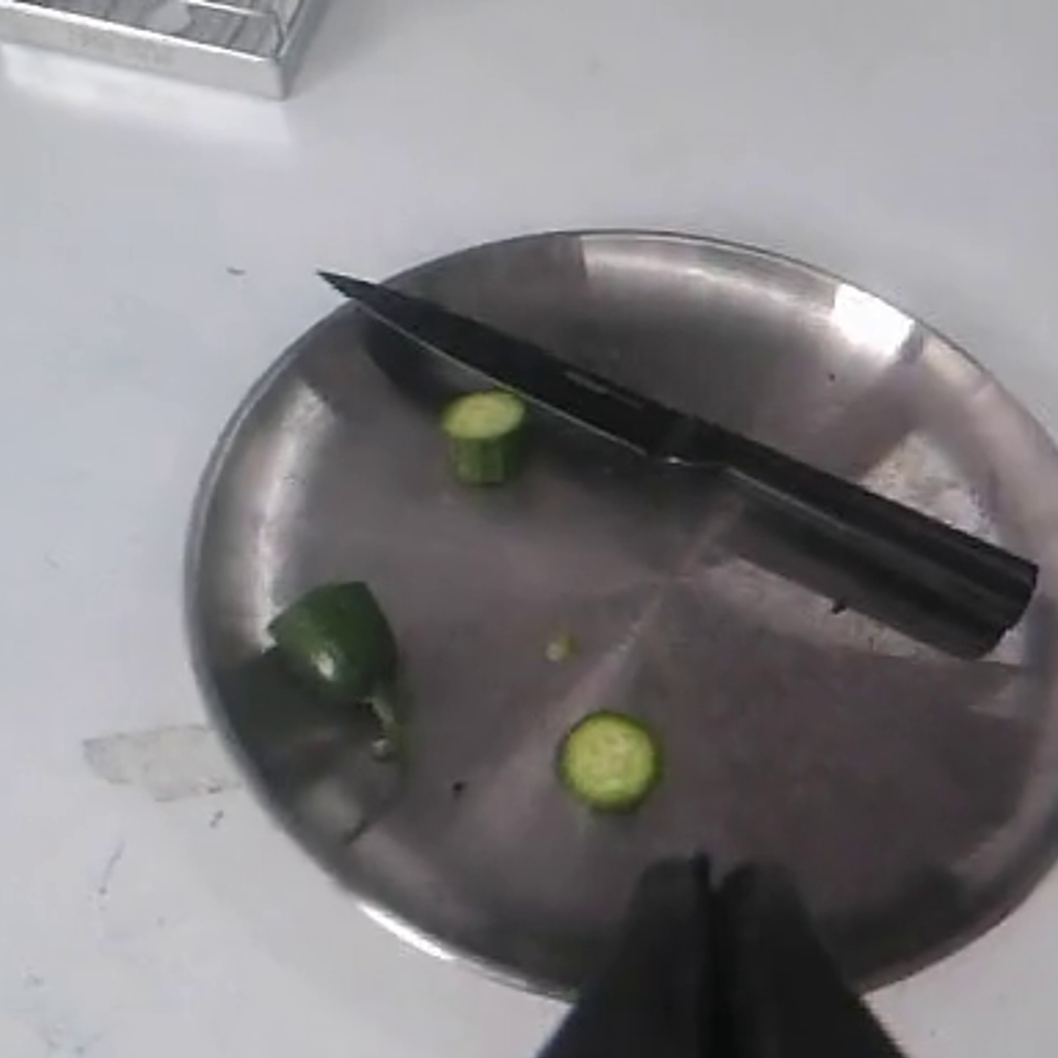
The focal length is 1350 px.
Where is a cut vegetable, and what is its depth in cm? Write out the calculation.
Location: (610, 759)
Edges: (575, 727), (644, 795)
Apparent size = √((644 − 575)² + (795 − 727)²) = 97 px
True size ≈ 2.5 cm
Depth = focal length × true size ÷ apparent size = 1350 × 2.5 ÷ 97 = 34.8 cm
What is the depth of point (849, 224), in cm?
51.4
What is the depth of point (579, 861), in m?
0.343
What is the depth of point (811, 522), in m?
0.411
